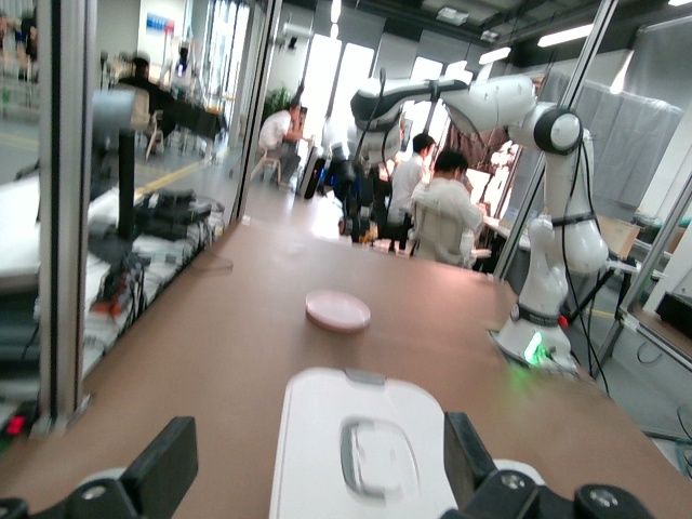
Q1. Is the distance from the camera to point [475, 442] smaller than the distance from the camera to point [273, 44]?
(a) No
(b) Yes
A1. (b) Yes

Q2. Is the distance from the camera to point [22, 493] smaller than the distance from the camera to point [481, 313]?
(a) No
(b) Yes
A2. (b) Yes

Q3. Is the distance from the camera to point [355, 399] smaller than the distance from the camera to point [402, 281]?
(a) Yes
(b) No
A3. (a) Yes

